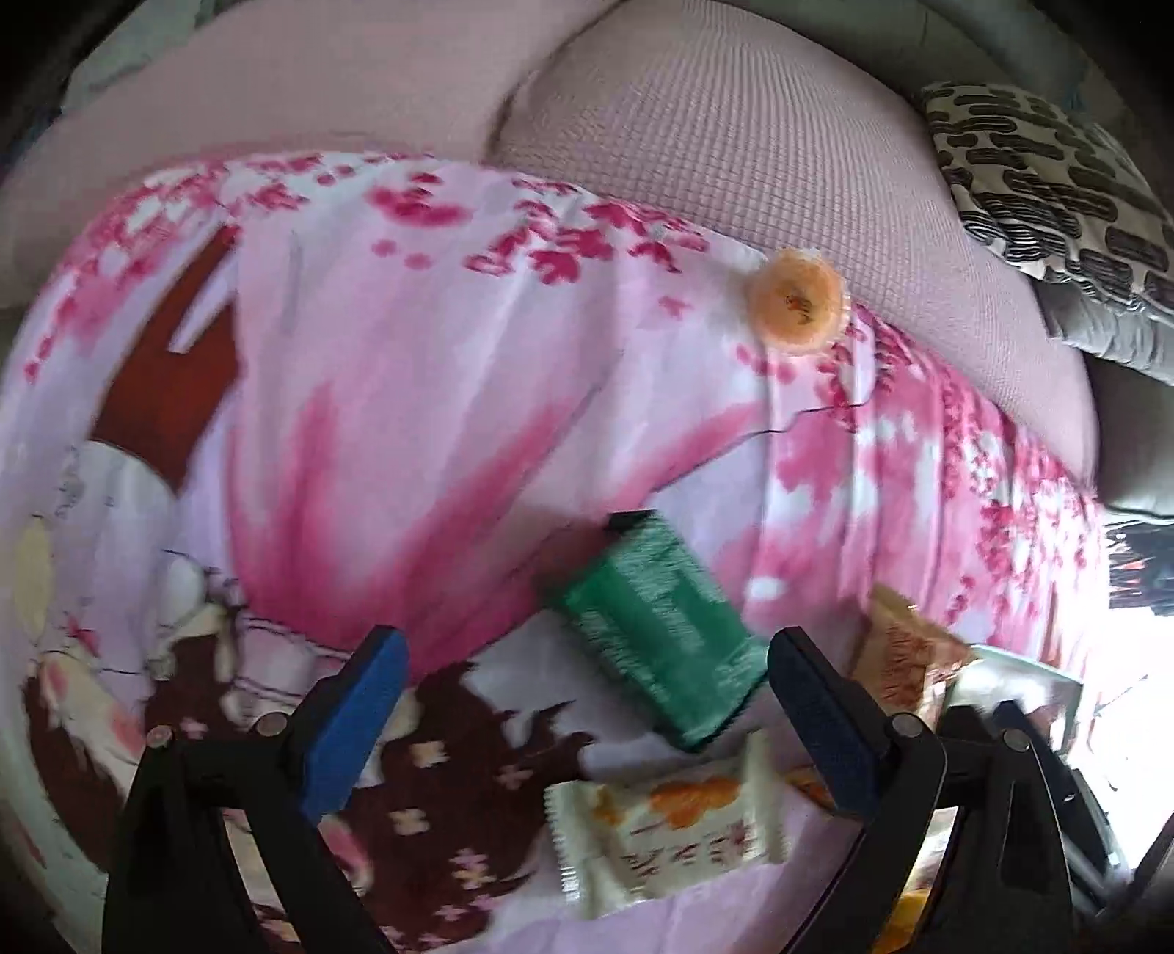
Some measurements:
(1) Not the length, the width: how wide is the green packet? Answer in a sentence.
Solution: The real width of the green packet is roughly 0.042 m.
(2) What distance is the small orange jelly cup from the camera at? Answer in a sentence.
Solution: As far as I can tell, the small orange jelly cup is 0.161 m from the camera.
(3) Tell me how far into the scene the green packet sits, measured from the camera. Answer in a sentence.
Solution: The z-distance from the camera to the green packet is 0.125 m.
